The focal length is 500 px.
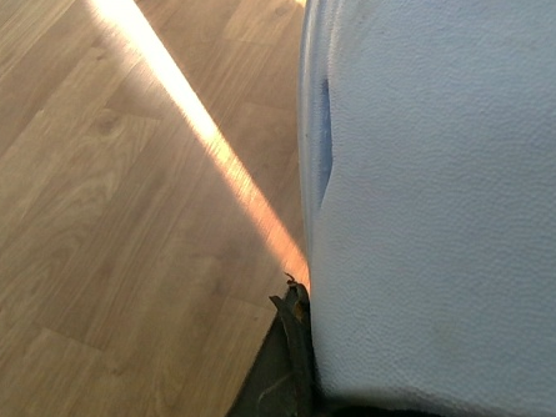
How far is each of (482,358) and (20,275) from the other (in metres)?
0.67

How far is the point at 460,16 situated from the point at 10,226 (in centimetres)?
72.2

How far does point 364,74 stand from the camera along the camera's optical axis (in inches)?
3.26

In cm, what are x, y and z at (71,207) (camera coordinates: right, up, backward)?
(-28.3, 0.1, -67.9)

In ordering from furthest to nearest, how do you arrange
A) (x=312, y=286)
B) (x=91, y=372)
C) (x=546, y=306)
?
(x=91, y=372) > (x=312, y=286) > (x=546, y=306)

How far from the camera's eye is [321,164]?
8.9cm

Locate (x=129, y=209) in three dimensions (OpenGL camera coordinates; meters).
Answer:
(-0.199, -0.001, -0.665)

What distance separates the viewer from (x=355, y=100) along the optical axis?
0.272ft

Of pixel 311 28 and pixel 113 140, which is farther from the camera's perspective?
pixel 113 140

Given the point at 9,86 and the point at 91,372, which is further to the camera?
the point at 9,86

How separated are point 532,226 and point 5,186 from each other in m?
0.78

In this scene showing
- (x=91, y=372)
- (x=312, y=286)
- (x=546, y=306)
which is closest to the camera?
(x=546, y=306)

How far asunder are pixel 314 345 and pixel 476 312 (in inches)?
0.95

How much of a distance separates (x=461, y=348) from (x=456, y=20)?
0.05 metres

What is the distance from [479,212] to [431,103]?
18 mm

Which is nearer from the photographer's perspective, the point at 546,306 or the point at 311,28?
the point at 546,306

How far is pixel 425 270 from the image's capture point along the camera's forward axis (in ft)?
0.22

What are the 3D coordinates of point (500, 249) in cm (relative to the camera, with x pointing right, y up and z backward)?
(2.8, -0.5, -6.3)

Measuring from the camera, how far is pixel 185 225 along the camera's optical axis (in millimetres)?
638

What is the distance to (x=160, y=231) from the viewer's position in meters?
0.64

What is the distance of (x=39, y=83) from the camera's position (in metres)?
0.83

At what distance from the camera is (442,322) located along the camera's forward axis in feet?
0.21

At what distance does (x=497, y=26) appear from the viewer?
2.81 inches
